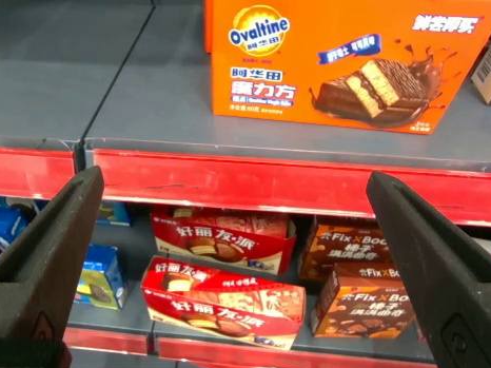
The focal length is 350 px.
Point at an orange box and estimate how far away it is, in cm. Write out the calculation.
Position in the image: (353, 63)
Endpoints: (211, 67), (471, 67)
Size in the image = 471 − 211 = 260 px
Real size ≈ 17.0 cm
Distance = focal length × real size / size in the image = 350 × 17.0 / 260 = 22.9 cm
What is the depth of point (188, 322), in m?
0.541
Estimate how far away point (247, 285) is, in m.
0.492
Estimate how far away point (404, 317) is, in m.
0.481
